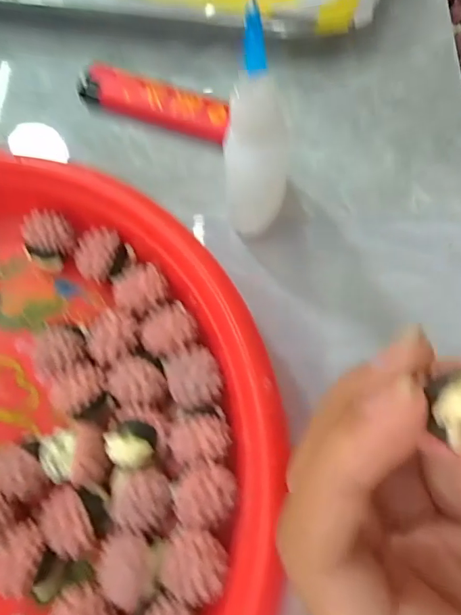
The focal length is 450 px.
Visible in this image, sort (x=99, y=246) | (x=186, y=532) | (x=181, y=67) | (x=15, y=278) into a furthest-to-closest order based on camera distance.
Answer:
(x=181, y=67) → (x=15, y=278) → (x=99, y=246) → (x=186, y=532)

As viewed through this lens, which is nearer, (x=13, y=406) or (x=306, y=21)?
(x=13, y=406)

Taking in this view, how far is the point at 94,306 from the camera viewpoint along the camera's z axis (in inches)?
7.01

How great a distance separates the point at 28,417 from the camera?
0.167 m

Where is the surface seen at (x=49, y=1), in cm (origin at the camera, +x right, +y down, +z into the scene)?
(-8.6, -14.5, 21.4)

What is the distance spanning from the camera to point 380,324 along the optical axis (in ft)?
0.558

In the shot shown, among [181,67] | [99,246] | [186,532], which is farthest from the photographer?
[181,67]

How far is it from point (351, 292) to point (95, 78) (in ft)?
0.491

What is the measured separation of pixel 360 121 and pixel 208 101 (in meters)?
0.069

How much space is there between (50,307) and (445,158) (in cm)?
17.6

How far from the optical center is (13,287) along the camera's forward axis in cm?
18.6

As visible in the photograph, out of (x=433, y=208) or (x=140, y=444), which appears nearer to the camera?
(x=140, y=444)

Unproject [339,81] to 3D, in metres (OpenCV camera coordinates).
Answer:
(0.051, -0.105, 0.210)

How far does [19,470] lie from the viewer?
144 mm

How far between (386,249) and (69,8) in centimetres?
18.4

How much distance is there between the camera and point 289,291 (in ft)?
0.584

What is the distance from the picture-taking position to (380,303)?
0.174 metres

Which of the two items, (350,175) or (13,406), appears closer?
(13,406)

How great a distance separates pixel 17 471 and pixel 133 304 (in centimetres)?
6.6

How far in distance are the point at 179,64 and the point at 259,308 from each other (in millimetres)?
133

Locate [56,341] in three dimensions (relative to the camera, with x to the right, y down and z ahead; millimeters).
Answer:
(-60, 12, 157)

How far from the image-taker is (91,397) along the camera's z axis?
0.501 ft

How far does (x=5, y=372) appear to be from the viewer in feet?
0.569
